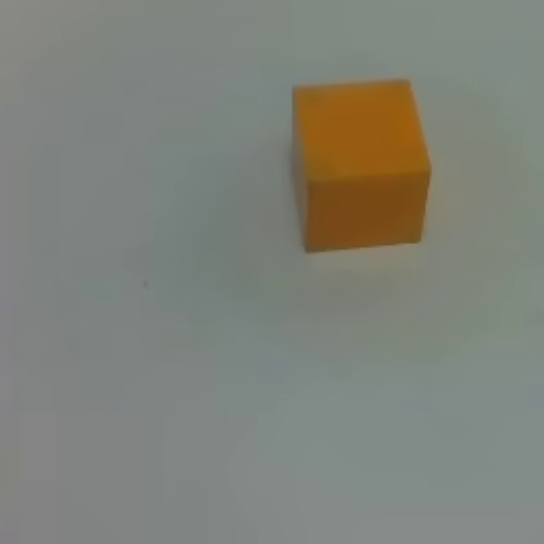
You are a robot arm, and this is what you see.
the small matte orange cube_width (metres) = 0.039
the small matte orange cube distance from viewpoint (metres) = 0.375
